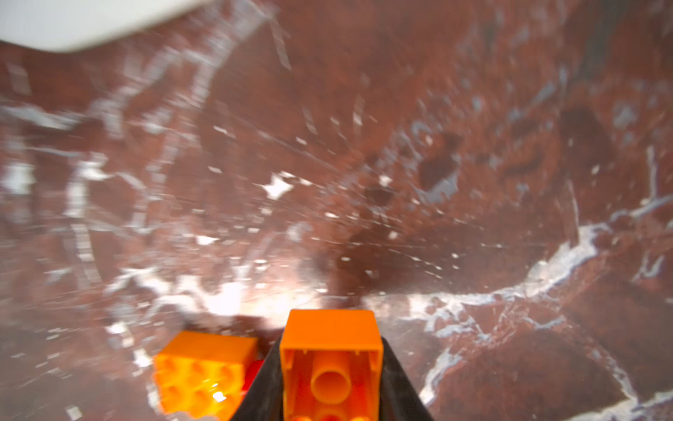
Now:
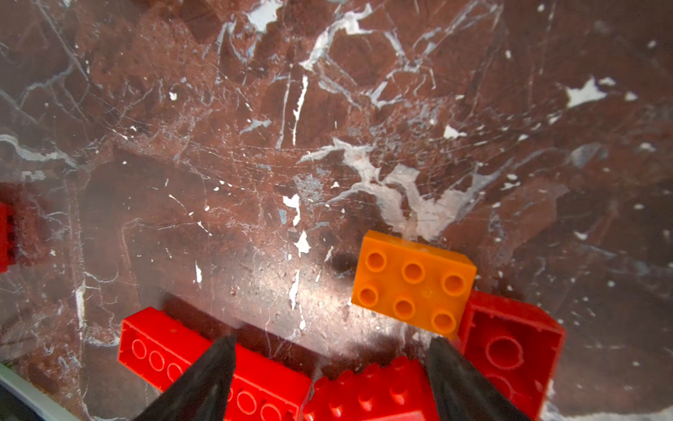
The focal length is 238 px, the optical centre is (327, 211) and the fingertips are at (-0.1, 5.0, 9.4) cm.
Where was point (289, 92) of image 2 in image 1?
[70, 239]
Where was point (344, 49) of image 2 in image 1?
[98, 193]
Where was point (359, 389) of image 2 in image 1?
out of view
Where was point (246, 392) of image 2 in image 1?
out of view
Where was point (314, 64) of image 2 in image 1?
[81, 211]
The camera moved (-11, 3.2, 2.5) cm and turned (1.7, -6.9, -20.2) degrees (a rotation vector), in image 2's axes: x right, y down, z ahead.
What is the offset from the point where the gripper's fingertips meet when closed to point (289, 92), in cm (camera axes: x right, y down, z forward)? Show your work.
In image 1: (70, 239)
Lens distortion: small
Corrected for the turn = (70, 239) rotated by (-1.7, 6.9, 20.2) degrees = (129, 167)
Shift in x = 129 - 289 = -160 px
Pixels from centre = 129 - 327 = -198 px
Depth = (focal length · move right - pixels from centre · move ahead) / shift = (238 · (-11) - (-198) · 2.5) / (-160) = (-2618 - (-495)) / (-160) = -2123 / (-160) = 13.3 cm
Right of the camera ≈ -2.1 cm
Down from the camera ≈ -6.2 cm
Offset = (right, down, depth) - fingertips = (-2.1, -6.2, 13.3) - (-0.1, 5.0, 9.4) = (-2.0, -11.2, 3.9) cm
Would closing now pinch that exact spot? no
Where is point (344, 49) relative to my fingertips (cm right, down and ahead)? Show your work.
In image 1: (98, 193)
Lens distortion: small
Corrected for the turn = (98, 193) rotated by (-1.7, 6.9, 20.2) degrees = (165, 136)
Shift in x = 165 - 344 = -179 px
Pixels from centre = 165 - 327 = -162 px
Depth = (focal length · move right - pixels from centre · move ahead) / shift = (238 · (-11) - (-162) · 2.5) / (-179) = (-2618 - (-405)) / (-179) = -2213 / (-179) = 12.4 cm
Right of the camera ≈ 0.9 cm
Down from the camera ≈ -7.9 cm
Offset = (right, down, depth) - fingertips = (0.9, -7.9, 12.4) - (-0.1, 5.0, 9.4) = (1.0, -12.9, 3.0) cm
Would closing now pinch that exact spot? no
